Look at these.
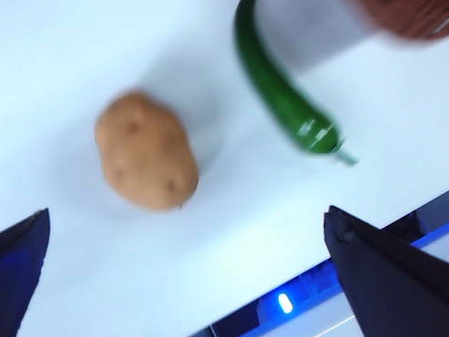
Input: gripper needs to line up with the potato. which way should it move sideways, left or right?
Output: Left
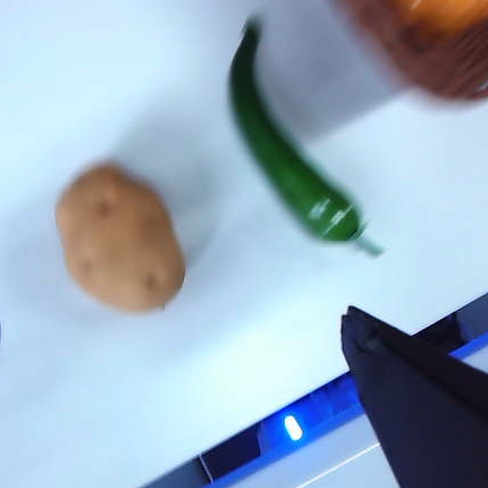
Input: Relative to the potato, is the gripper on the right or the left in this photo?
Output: Right
